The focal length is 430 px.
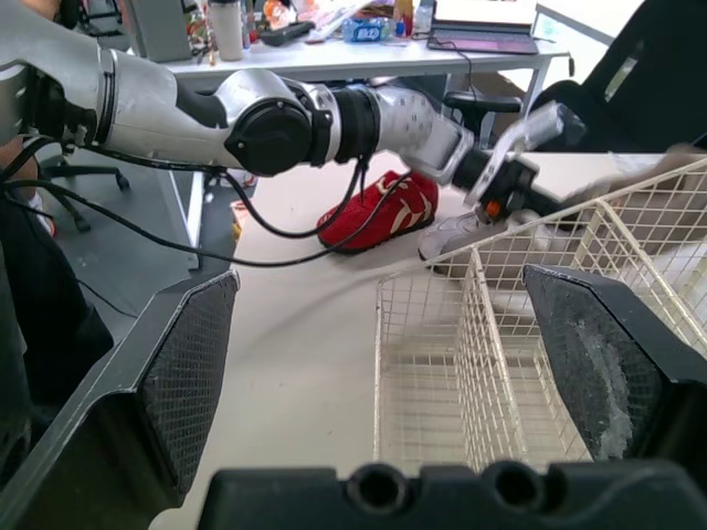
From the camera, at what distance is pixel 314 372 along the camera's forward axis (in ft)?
1.247

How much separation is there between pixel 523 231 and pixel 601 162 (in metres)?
0.512

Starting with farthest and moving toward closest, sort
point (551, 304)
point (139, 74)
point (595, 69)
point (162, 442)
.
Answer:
point (595, 69) > point (139, 74) > point (551, 304) > point (162, 442)

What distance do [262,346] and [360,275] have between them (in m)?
0.135

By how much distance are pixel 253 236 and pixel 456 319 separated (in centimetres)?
26.0

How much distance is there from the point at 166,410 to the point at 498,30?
159.3cm

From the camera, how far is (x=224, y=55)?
1.210 metres

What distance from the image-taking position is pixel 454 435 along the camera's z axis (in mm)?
335

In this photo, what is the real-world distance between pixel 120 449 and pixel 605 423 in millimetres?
76

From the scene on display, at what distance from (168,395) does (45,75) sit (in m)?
0.279

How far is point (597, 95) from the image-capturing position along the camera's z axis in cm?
117.8

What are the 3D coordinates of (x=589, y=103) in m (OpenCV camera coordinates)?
(0.642, -0.439, 1.165)

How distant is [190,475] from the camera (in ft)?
0.239

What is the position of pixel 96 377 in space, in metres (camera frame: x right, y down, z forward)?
(-0.037, 0.016, 0.061)

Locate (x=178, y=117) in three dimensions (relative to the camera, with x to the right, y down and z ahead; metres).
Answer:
(-0.123, -0.103, 0.301)

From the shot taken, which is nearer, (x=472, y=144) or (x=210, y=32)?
(x=472, y=144)

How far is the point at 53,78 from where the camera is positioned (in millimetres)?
259

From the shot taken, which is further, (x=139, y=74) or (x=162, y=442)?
(x=139, y=74)

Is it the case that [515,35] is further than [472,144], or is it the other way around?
[515,35]

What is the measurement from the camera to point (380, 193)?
0.513 m

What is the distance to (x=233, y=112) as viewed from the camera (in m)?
0.318

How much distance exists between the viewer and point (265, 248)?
19.97 inches

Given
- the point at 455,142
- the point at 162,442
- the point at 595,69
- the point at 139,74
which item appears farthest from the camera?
the point at 595,69
